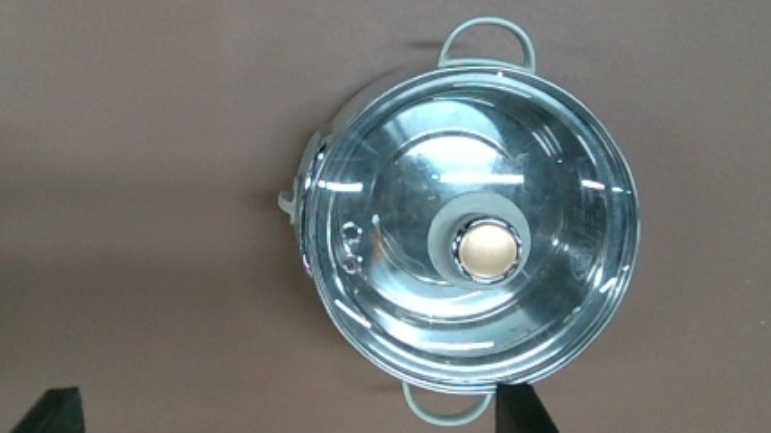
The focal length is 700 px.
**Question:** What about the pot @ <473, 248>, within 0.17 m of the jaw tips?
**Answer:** no

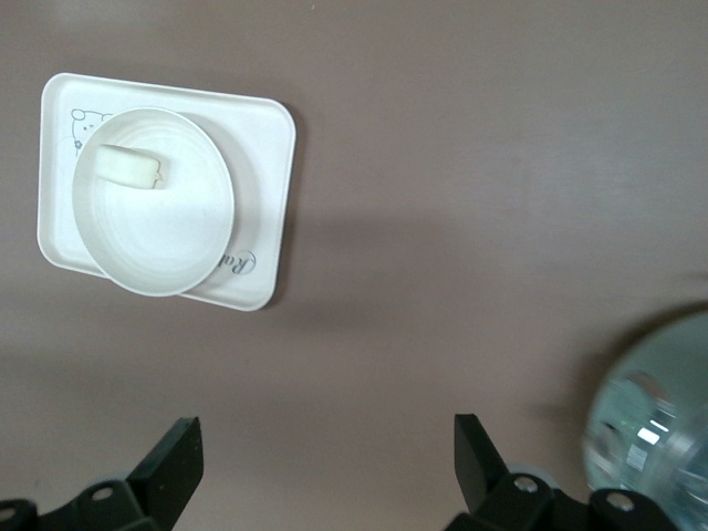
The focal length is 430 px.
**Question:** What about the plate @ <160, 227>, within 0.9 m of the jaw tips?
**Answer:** yes

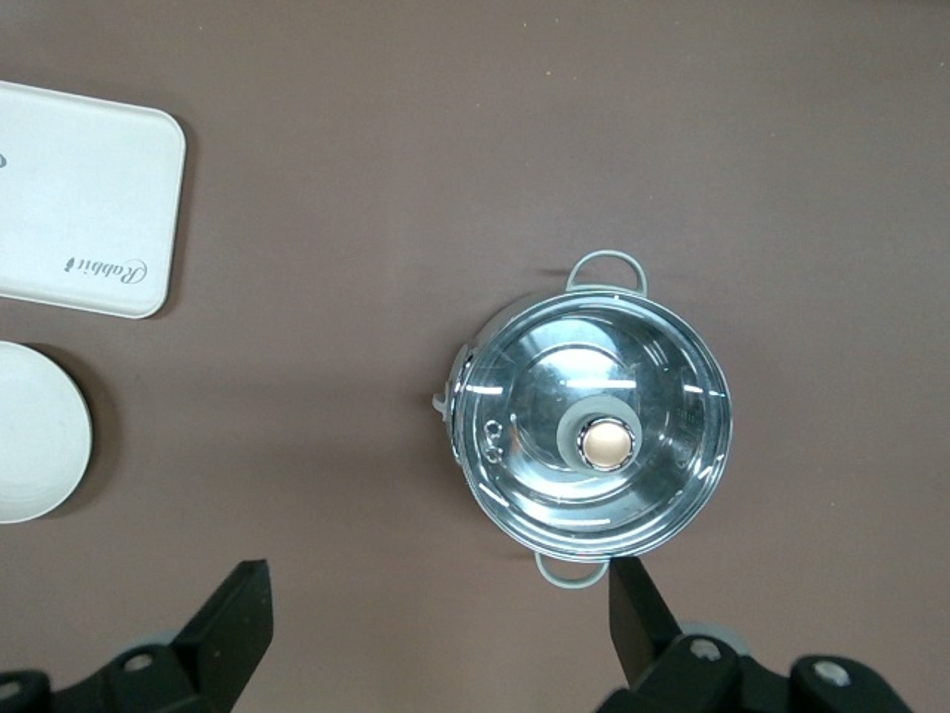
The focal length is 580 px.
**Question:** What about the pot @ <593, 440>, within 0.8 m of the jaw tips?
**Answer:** yes

